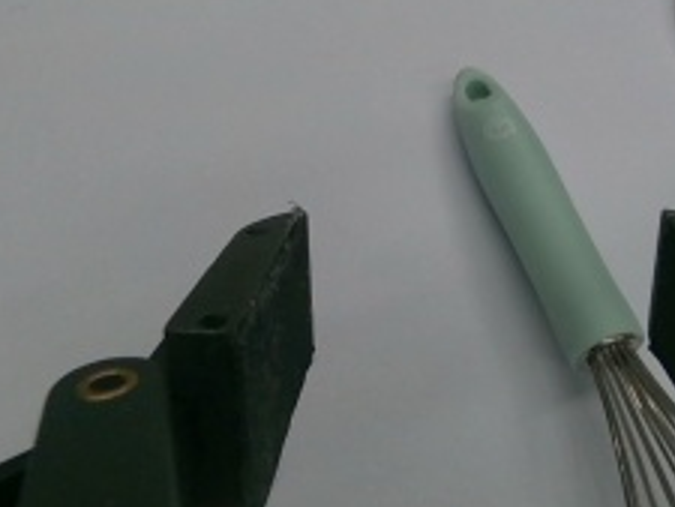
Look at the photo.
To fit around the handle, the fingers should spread 0.02 m.
